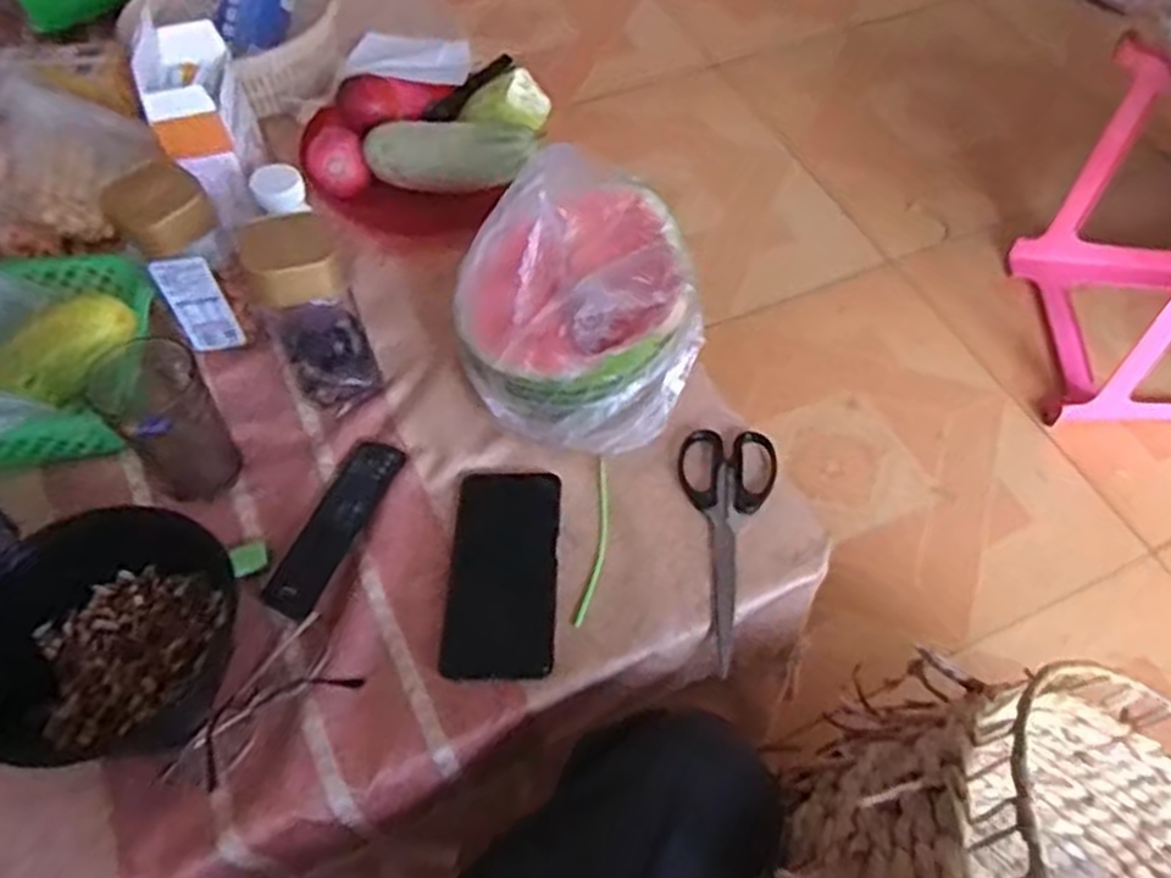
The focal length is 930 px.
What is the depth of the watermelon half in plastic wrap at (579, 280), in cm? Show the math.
Edge pixels: (575, 147), (575, 451)
Real size across the view: about 22.4 cm
Size in pixels = 451 - 147 = 304 px
Depth = focal length * real size / size in pixels = 930 * 22.4 / 304 = 68.5 cm
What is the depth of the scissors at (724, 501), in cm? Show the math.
Edge pixels: (719, 434), (719, 678)
Real size across the view: about 18.1 cm
Size in pixels = 678 - 434 = 244 px
Depth = focal length * real size / size in pixels = 930 * 18.1 / 244 = 69.0 cm
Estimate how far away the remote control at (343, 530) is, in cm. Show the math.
Edge pixels: (386, 443), (279, 613)
Real size across the view: about 14.6 cm
Size in pixels = sqrt((386 - 279)^2 + (613 - 443)^2) = 201 px
Depth = focal length * real size / size in pixels = 930 * 14.6 / 201 = 67.6 cm
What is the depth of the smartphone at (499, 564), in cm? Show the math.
Edge pixels: (506, 472), (495, 680)
Real size across the view: about 15.0 cm
Size in pixels = sqrt((506 - 495)^2 + (680 - 472)^2) = 208 px
Depth = focal length * real size / size in pixels = 930 * 15.0 / 208 = 67.1 cm
